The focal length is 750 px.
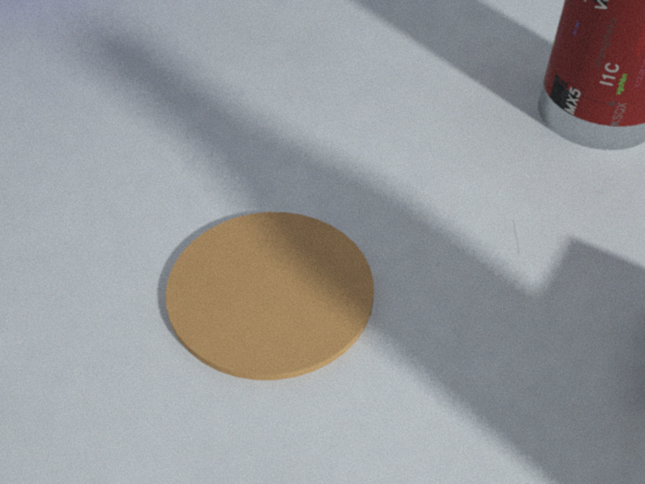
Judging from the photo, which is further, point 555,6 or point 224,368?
point 555,6

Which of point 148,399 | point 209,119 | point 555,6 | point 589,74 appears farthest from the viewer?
point 555,6

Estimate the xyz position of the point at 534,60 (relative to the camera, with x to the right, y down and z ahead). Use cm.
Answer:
(12.0, -10.3, 42.8)

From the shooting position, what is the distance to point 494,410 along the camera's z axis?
0.277 metres

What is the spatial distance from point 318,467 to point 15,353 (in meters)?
0.127

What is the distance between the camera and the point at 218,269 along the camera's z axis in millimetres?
317

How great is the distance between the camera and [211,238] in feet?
1.080

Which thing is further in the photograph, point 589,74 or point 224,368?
point 589,74

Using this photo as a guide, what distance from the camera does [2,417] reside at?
0.275 m

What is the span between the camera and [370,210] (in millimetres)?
346

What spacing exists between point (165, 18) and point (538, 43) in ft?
0.729

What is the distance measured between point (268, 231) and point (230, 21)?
17.9 cm

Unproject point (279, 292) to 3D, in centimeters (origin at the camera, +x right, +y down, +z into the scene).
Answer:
(-1.8, 2.1, 30.9)

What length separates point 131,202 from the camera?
1.148ft

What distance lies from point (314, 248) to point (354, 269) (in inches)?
0.83

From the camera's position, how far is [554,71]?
0.371m

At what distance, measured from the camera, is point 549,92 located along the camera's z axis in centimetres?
37.9

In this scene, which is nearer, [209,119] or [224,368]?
[224,368]

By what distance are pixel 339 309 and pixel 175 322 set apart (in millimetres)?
66

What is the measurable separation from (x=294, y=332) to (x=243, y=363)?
24 mm

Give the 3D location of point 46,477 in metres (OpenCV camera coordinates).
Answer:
(-0.095, 0.081, 0.259)

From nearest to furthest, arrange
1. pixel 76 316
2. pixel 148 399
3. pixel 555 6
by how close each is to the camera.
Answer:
pixel 148 399
pixel 76 316
pixel 555 6

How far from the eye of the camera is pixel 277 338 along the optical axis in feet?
0.964
